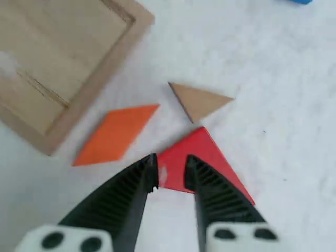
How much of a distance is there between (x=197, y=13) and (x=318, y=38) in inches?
3.94

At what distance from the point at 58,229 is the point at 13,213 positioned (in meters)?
0.14

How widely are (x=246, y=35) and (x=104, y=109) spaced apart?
12.6 cm

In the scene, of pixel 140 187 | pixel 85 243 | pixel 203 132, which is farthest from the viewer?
pixel 203 132

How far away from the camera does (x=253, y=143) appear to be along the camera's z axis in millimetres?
189

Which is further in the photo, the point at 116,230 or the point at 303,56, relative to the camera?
the point at 303,56

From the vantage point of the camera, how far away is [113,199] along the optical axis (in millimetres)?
95

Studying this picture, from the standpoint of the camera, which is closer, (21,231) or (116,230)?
(116,230)

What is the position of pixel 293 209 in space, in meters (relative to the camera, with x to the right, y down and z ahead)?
(0.103, 0.070, 0.191)

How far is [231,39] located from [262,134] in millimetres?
80

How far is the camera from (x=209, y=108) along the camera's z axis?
18.5cm

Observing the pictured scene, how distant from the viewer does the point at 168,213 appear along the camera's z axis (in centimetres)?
18.8

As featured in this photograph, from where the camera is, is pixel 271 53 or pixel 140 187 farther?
pixel 271 53

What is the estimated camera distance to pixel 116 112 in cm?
18.0

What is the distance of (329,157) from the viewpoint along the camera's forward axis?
0.629 ft

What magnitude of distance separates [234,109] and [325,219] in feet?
0.38

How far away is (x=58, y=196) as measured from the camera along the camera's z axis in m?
0.18

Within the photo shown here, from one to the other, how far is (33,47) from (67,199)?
0.12m

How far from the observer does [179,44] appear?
187 mm

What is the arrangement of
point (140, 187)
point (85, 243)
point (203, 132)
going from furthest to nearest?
point (203, 132) > point (140, 187) > point (85, 243)

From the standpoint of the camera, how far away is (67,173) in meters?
0.18

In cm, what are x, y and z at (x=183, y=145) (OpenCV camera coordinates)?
(1.5, 1.8, 18.1)

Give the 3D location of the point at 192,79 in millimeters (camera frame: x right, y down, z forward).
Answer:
(22, -34, 187)
